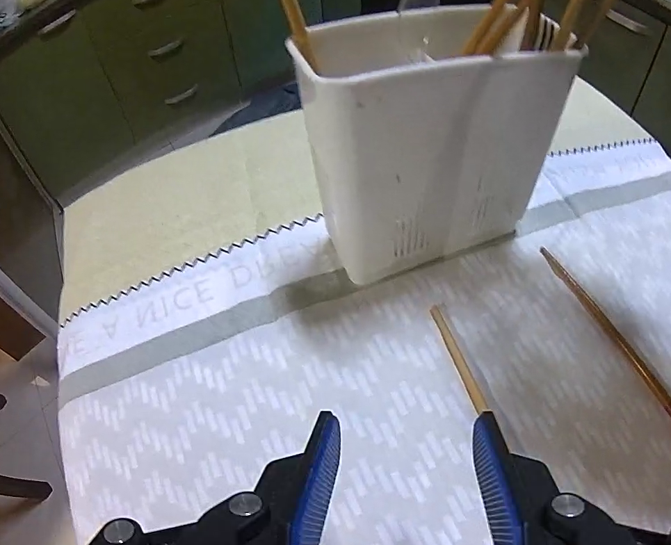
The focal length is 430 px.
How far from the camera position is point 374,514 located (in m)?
0.204

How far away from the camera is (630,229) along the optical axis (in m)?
0.293

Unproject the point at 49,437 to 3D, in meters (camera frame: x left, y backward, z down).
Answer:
(0.870, -0.989, 0.441)

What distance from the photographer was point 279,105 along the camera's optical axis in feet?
5.503

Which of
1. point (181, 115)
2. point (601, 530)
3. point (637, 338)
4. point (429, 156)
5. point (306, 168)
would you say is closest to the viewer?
point (601, 530)

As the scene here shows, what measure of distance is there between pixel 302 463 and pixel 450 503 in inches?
6.05

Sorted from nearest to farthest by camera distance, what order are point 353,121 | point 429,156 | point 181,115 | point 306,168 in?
point 353,121 < point 429,156 < point 306,168 < point 181,115

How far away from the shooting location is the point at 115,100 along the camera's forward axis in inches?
53.19

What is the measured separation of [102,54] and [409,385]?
153.0 centimetres

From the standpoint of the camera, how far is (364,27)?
0.635ft

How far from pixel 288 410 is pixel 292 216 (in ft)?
0.497

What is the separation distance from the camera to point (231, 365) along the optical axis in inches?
10.49

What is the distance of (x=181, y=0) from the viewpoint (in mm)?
1210

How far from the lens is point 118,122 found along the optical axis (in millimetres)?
1424

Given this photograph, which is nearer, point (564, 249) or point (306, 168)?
point (564, 249)

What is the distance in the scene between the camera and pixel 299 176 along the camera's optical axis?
357 mm

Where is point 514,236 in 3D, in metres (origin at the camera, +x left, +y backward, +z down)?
(-0.132, -0.299, -0.029)

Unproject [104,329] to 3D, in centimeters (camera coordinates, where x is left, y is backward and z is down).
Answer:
(18.0, -29.5, 3.8)

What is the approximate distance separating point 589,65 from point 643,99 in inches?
5.76

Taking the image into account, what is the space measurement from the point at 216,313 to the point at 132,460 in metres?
0.116

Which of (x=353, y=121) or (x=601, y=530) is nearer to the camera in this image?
(x=601, y=530)

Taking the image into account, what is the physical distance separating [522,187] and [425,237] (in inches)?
2.86

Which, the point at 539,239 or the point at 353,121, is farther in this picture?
the point at 539,239
